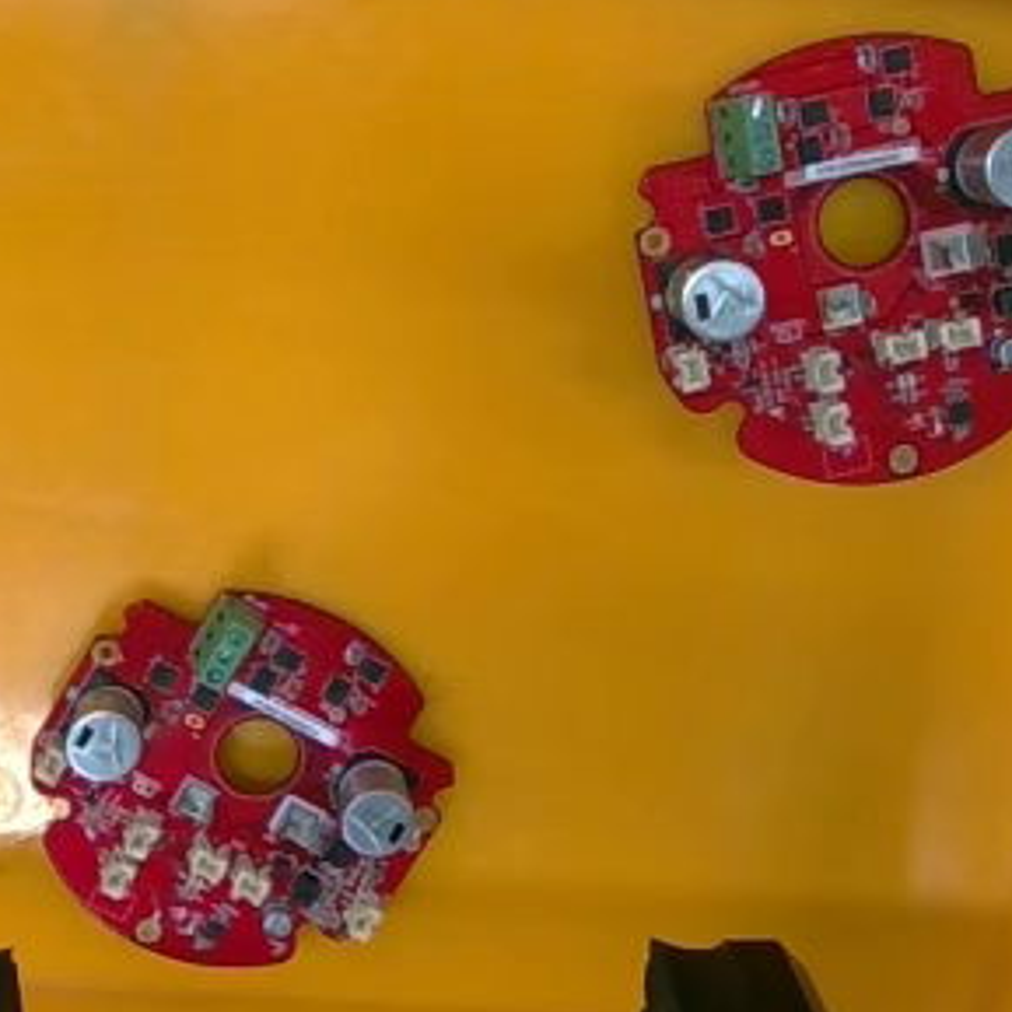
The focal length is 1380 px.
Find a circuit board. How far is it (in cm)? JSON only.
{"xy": [155, 821], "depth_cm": 31.4}
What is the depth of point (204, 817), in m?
0.315
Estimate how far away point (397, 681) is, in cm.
31.4
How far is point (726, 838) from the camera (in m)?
0.329
